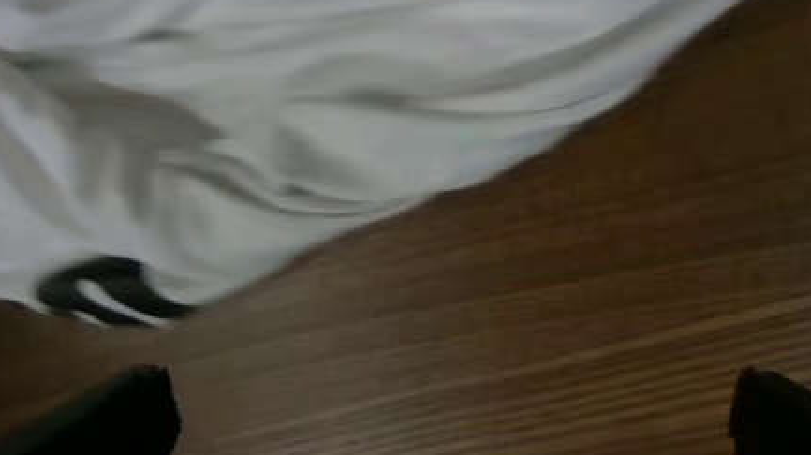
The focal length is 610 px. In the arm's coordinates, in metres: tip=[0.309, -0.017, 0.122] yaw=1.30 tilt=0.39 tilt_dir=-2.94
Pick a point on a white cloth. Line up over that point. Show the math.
White cloth: at (220, 42)
Where the gripper would land: (522, 238)
Gap right in the image ≈ -0.123 m
Gap up in the image ≈ 0.075 m
Image right, in the arm's axes = (cos(yaw), sin(yaw)) = (cos(1.30), sin(1.30)) = (0.267, 0.964)
Image up, in the arm's axes = (-sin(yaw), cos(yaw)) = (-0.964, 0.267)
Move = gap right × image right + gap up × image up = -0.123 × (0.267, 0.964) + 0.075 × (-0.964, 0.267) = (-0.105, -0.099) m
New position = tip + move = (0.309, -0.017) + (-0.105, -0.099) = (0.204, -0.116) m
Distance to move = √((-0.105)² + (-0.099)²) = 0.144 m
Lined up to begin with (within 0.02 m)? 0.144 ≥ 0.02, so no
